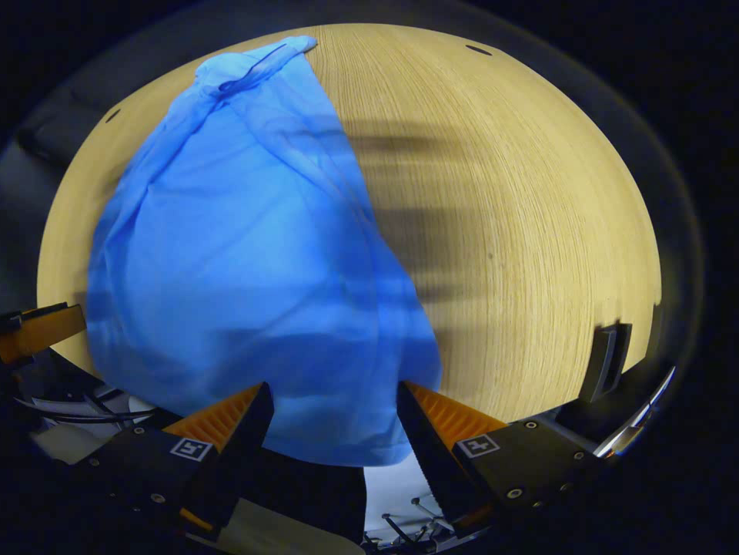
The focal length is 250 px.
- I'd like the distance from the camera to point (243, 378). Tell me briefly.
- The depth of point (243, 378) is 132 millimeters.
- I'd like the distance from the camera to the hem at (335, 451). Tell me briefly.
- The depth of the hem at (335, 451) is 128 millimeters.
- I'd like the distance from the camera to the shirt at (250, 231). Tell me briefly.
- The depth of the shirt at (250, 231) is 141 millimeters.
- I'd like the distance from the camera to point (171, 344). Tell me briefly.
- The depth of point (171, 344) is 131 millimeters.
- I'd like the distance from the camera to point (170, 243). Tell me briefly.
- The depth of point (170, 243) is 138 millimeters.
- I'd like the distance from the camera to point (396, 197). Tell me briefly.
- The depth of point (396, 197) is 146 millimeters.
